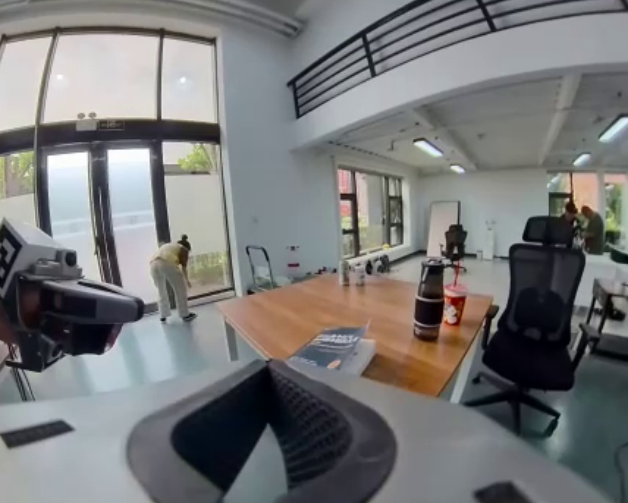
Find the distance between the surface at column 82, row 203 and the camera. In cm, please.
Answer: 183.2
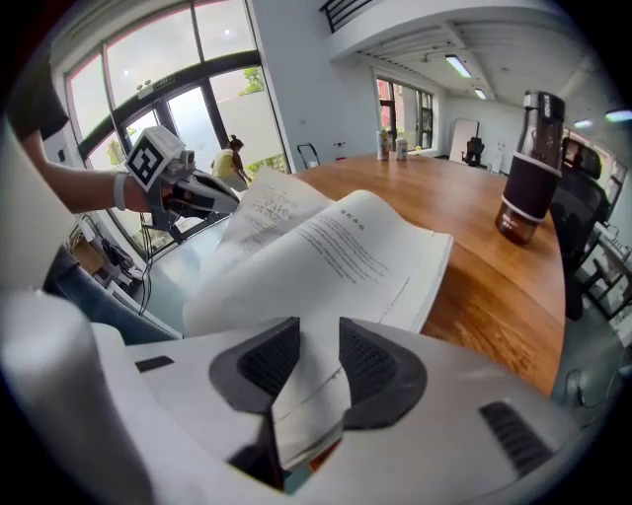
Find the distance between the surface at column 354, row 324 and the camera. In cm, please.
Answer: 8.7
